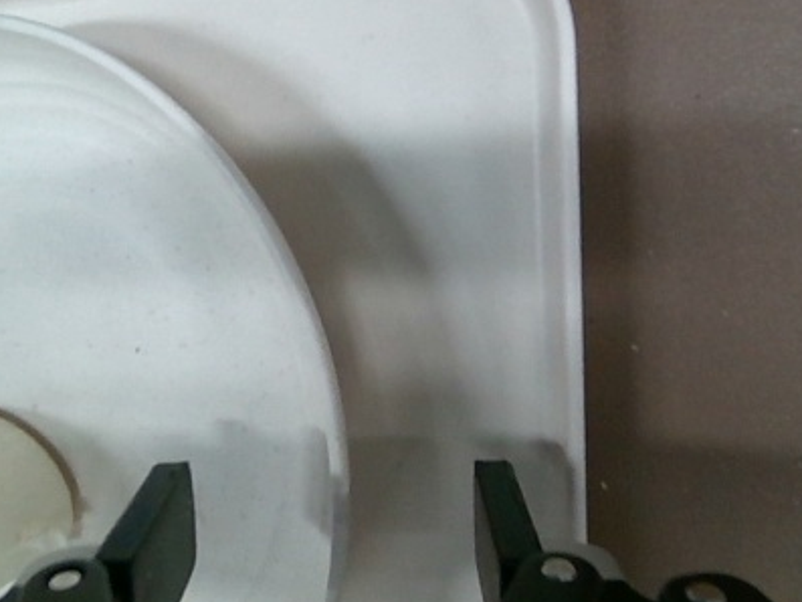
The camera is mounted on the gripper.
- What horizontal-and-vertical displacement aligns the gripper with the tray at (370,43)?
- Right: 1 cm / up: 10 cm
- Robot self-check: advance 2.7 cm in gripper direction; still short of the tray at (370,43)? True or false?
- False
